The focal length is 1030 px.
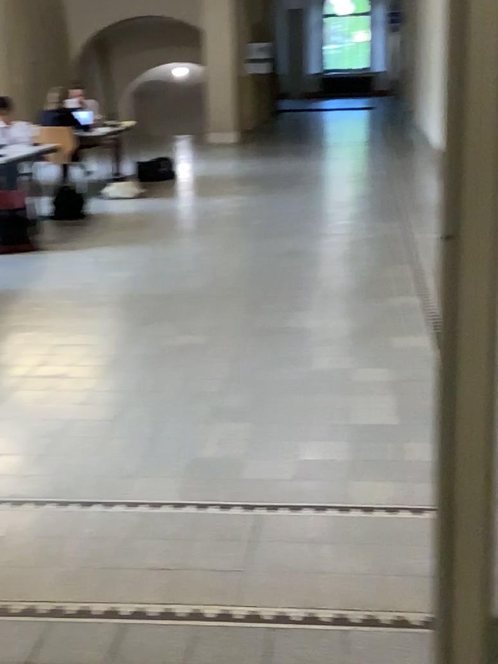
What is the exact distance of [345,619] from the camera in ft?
9.08

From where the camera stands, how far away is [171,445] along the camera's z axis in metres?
4.07

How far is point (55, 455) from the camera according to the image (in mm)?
4002

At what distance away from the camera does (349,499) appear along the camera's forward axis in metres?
3.53

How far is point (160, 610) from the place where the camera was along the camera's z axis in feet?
9.37

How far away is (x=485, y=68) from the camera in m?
1.97

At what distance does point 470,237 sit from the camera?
2.06 m

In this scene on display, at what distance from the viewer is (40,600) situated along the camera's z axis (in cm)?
292

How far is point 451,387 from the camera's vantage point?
85.2 inches
